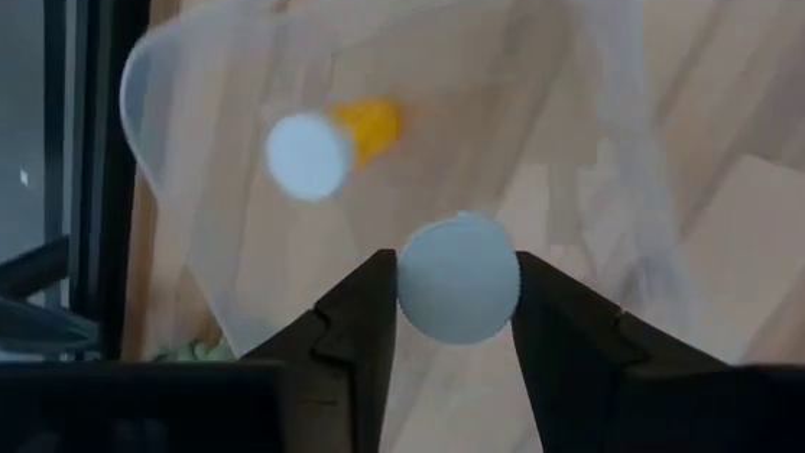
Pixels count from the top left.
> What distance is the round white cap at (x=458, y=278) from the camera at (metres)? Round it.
0.09 metres.
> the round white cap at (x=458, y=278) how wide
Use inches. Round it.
It measures about 1 inch.
